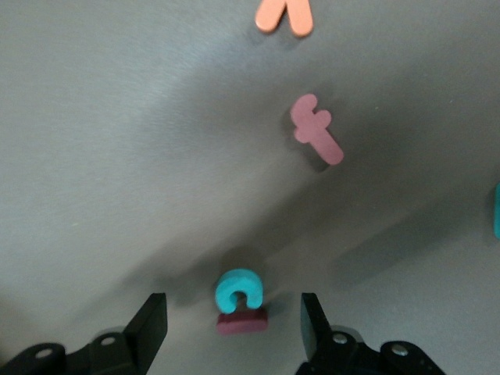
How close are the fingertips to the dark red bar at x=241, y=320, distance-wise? 9 millimeters
